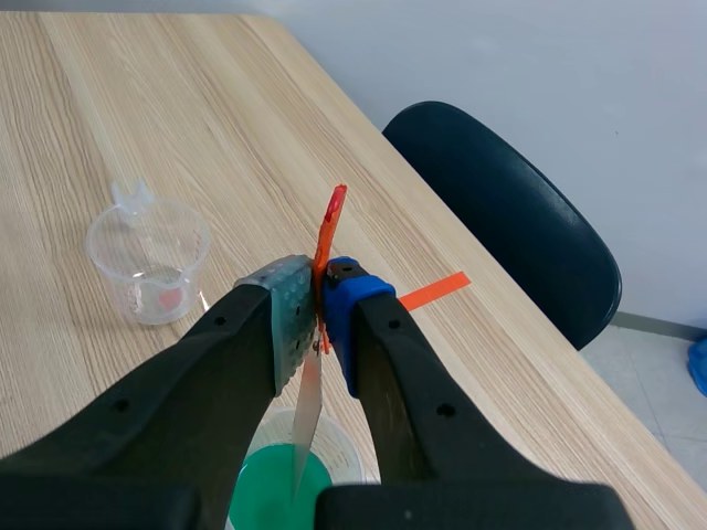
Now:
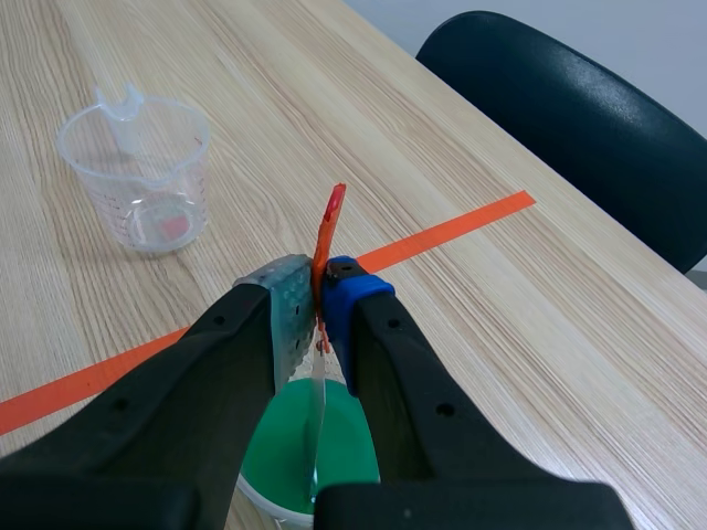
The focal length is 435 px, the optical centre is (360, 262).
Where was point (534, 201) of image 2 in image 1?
[469, 281]
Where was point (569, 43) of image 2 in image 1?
[518, 115]
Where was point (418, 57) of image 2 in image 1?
[383, 133]
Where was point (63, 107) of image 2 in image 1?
[68, 173]
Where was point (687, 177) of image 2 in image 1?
[588, 272]
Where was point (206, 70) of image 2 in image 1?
[196, 138]
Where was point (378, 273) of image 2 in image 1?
hidden
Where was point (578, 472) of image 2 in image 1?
hidden
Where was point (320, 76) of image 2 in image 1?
[298, 150]
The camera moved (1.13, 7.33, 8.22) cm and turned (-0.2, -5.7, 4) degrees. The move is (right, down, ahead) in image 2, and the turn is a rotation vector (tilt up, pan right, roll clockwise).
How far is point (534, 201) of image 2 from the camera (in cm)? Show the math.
Same point in image 1: (469, 281)
Lens distortion: small
Without the rotation = (469, 281) rotated by (0.2, 5.7, -4) degrees = (517, 271)
Parallax in y = 271 − 201 = 70 px
Pixels from centre = 271 − 262 = 9 px
Depth = (focal length × move down − pixels from centre × move ahead) ÷ parallax = (435 × 7.33 − 9 × 8.22) ÷ 70 = (3188.55 − 73.98) ÷ 70 = 3114.57 ÷ 70 = 44.5 cm
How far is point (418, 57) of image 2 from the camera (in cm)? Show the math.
Same point in image 1: (383, 133)
Lens distortion: small
Without the rotation = (383, 133) rotated by (0.2, 5.7, -4) degrees = (418, 127)
Parallax in y = 127 − 57 = 70 px
Pixels from centre = 127 − 262 = -135 px
Depth = (focal length × move down − pixels from centre × move ahead) ÷ parallax = (435 × 7.33 − (-135) × 8.22) ÷ 70 = (3188.55 − (-1109.7)) ÷ 70 = 4298.25 ÷ 70 = 61.4 cm
